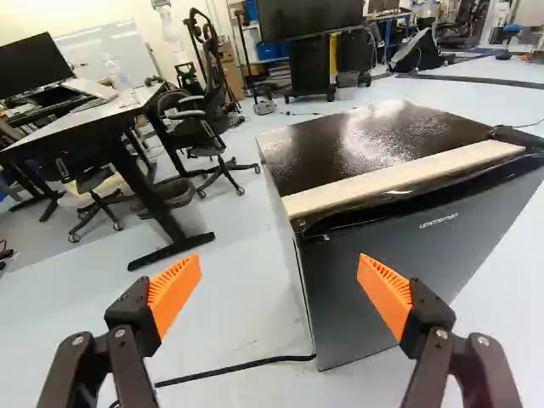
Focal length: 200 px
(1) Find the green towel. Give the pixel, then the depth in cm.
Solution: This image doesn't seem to have a green towel in it.
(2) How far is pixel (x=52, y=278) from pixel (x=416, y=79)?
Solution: 548.3cm
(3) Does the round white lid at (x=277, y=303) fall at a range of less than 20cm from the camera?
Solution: No round white lid in view, so I can't say.
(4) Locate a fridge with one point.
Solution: (x=362, y=149)
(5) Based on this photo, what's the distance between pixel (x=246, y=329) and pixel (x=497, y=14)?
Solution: 888.9cm
